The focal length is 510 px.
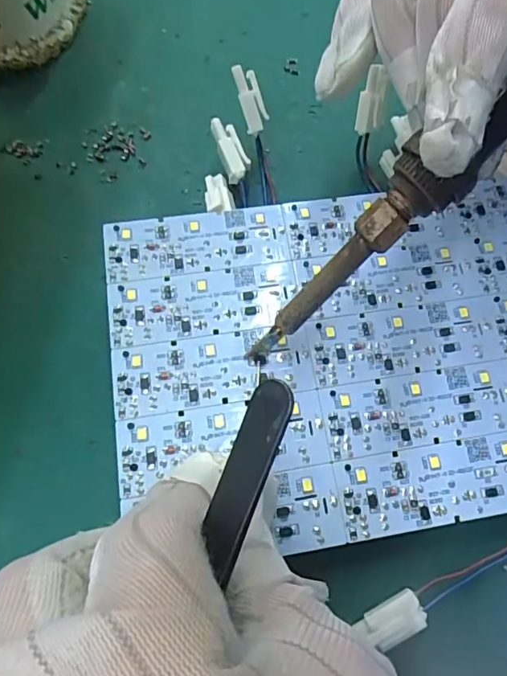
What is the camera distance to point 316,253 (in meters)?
0.18

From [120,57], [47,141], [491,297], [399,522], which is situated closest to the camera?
[399,522]

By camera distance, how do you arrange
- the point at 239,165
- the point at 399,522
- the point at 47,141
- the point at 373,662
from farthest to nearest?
the point at 47,141 > the point at 239,165 > the point at 399,522 > the point at 373,662

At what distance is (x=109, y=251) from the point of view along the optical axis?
7.33 inches

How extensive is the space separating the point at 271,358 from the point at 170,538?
0.264 feet

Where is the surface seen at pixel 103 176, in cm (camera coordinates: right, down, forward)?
(-6.2, -6.8, 22.6)

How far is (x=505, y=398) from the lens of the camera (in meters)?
0.16

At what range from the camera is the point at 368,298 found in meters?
0.18

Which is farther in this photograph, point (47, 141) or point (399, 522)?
point (47, 141)

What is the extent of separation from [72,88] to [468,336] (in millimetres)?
210

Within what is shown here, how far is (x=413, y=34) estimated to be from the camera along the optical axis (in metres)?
0.15

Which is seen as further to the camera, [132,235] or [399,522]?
[132,235]

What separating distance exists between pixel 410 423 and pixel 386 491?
23 millimetres

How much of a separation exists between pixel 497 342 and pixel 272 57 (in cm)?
18.0

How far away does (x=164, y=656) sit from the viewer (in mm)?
79

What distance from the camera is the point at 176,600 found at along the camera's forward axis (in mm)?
88

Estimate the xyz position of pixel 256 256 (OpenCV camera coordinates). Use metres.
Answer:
(0.002, -0.029, 0.185)

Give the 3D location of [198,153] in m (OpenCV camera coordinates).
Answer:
(-0.023, -0.081, 0.230)

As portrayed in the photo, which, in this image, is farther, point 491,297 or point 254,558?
point 491,297

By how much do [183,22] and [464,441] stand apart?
0.25 m

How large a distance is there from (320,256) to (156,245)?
59 millimetres

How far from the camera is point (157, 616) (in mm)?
84

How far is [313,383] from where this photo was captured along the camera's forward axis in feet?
0.55
